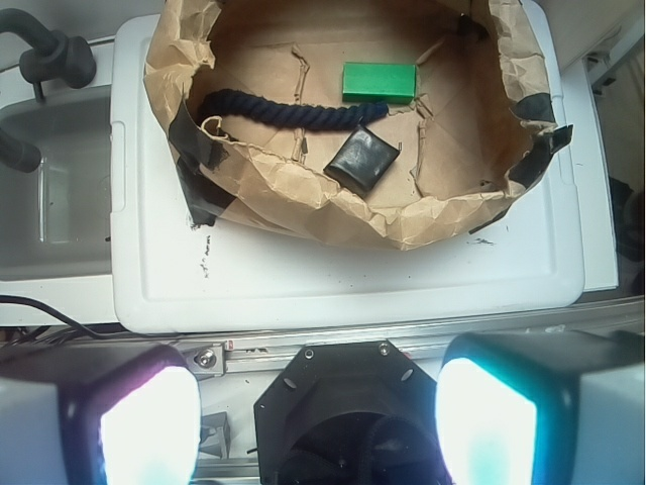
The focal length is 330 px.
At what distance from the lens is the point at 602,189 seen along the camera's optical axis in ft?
0.93

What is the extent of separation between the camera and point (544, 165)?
6.73 inches

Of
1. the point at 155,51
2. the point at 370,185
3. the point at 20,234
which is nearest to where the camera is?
the point at 155,51

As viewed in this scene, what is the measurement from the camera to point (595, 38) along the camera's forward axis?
0.23 meters

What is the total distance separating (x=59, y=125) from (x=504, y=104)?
42.2cm

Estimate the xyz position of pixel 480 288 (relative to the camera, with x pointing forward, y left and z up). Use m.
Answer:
(0.277, -0.147, -0.035)

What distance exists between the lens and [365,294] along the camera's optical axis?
0.28 meters

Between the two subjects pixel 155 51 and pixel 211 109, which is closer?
pixel 155 51

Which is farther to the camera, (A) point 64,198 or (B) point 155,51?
(A) point 64,198

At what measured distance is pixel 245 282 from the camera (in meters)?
0.28

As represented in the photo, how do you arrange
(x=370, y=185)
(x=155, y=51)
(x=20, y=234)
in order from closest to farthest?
(x=155, y=51)
(x=370, y=185)
(x=20, y=234)

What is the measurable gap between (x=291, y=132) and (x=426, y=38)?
0.15m

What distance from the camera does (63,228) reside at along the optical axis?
1.028ft

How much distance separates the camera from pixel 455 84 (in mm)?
286

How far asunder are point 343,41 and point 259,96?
3.58 inches

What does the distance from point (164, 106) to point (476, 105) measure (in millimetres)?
254

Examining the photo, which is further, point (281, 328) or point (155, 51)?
point (281, 328)

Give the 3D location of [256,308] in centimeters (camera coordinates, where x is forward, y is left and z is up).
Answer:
(28.1, 4.2, -5.2)

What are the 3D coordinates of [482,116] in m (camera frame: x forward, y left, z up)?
(0.281, -0.153, 0.114)

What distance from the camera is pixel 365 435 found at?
0.19 metres

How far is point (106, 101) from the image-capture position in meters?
0.32

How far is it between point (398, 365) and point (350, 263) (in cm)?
9.0

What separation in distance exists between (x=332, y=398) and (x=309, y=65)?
0.896ft
